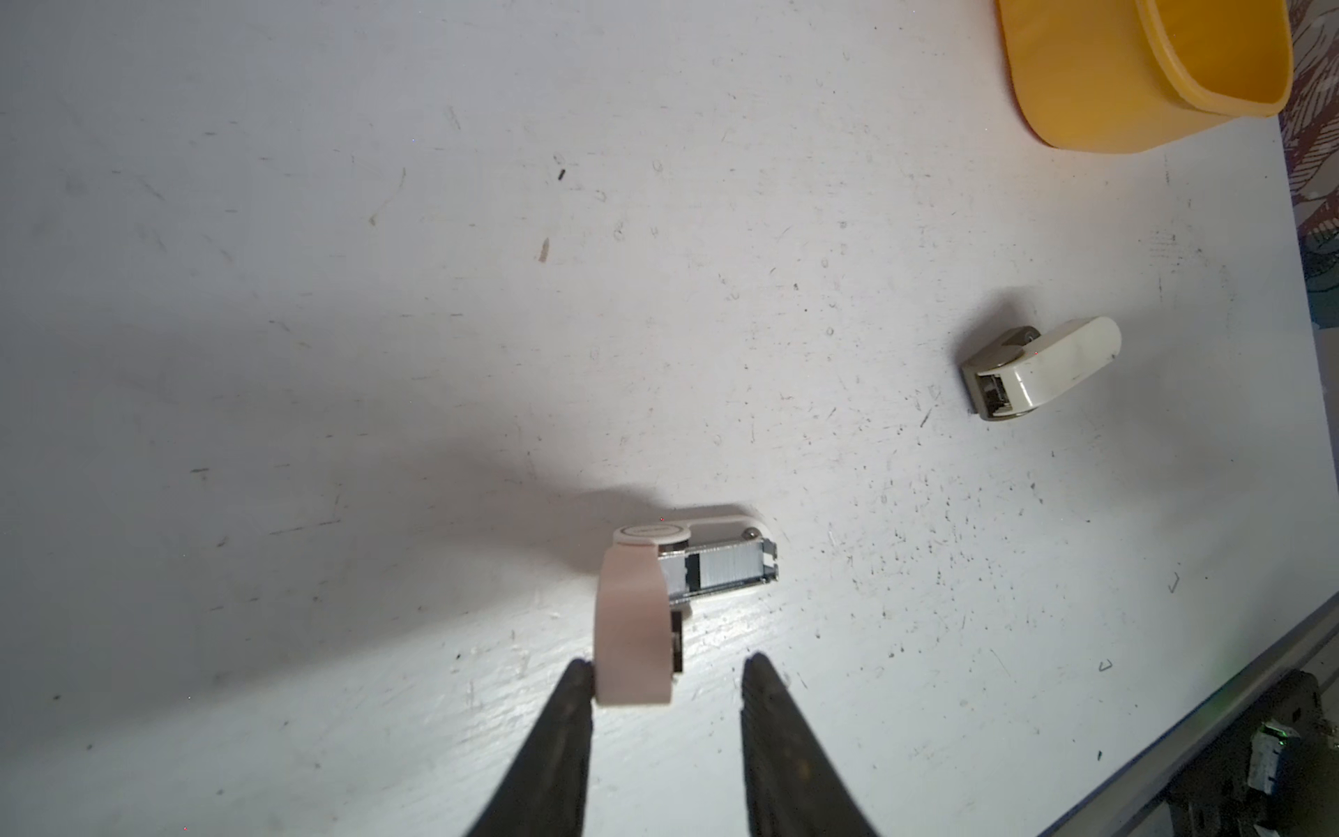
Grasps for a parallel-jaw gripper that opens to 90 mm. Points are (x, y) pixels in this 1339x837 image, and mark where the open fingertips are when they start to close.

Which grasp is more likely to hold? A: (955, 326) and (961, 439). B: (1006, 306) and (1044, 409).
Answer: B

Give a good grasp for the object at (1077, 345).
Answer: [[1013, 282], [1013, 455]]

